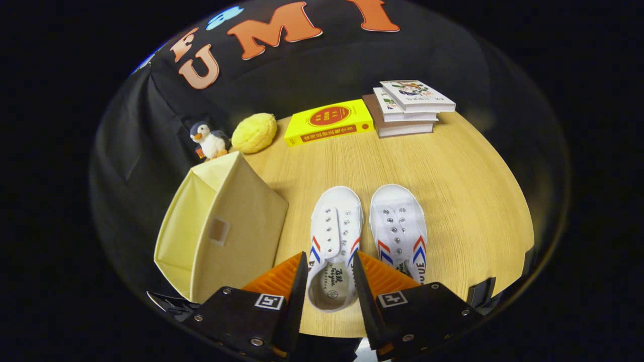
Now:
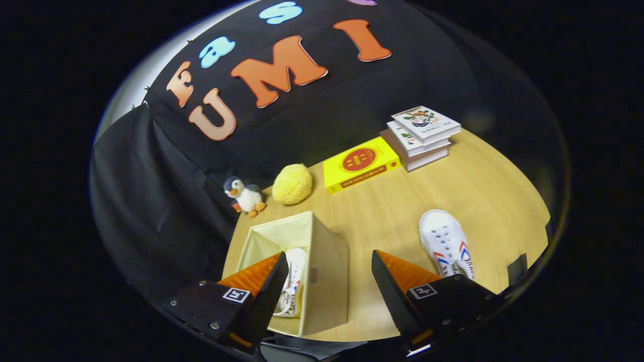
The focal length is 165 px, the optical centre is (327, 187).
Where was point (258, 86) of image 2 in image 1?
[248, 41]
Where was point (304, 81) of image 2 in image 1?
[295, 39]
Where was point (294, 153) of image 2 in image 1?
[270, 105]
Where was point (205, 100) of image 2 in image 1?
[197, 54]
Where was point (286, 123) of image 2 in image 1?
[267, 75]
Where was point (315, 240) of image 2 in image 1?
[232, 186]
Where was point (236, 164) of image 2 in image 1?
[213, 113]
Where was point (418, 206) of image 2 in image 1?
[378, 177]
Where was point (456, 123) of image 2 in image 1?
[449, 101]
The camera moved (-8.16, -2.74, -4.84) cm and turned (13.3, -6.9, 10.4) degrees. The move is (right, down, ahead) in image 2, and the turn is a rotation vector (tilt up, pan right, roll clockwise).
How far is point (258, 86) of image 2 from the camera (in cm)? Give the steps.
Same point in image 1: (248, 41)
Lens distortion: too large to triangulate
Estimated depth ≈ 56.1 cm
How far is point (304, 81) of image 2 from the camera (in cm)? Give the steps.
Same point in image 1: (295, 39)
Lens distortion: too large to triangulate
Estimated depth ≈ 55.9 cm
